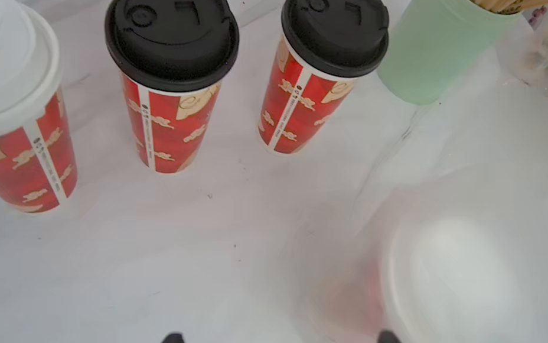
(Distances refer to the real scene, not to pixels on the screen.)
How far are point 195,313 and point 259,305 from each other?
2.24 inches

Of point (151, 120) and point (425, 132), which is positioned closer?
point (151, 120)

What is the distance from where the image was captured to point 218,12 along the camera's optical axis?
262 mm

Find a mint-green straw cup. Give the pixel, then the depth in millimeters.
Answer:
(439,42), 421 millimeters

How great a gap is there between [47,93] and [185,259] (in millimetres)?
194

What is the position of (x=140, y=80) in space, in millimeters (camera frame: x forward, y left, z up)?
(245, 83, 54)

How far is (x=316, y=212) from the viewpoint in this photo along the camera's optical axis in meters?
0.424

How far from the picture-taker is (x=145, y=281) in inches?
14.13

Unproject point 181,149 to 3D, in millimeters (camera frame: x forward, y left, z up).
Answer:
(344, 79, 19)

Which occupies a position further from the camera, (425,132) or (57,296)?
(425,132)

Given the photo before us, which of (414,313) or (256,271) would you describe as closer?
(414,313)

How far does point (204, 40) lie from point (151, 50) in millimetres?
34

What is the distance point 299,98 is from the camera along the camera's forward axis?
1.096ft

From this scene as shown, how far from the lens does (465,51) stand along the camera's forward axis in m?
0.424

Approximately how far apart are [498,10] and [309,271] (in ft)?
1.012

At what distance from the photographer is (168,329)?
35.0cm

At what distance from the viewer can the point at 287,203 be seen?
42.0cm

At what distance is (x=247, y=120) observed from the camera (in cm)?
44.5
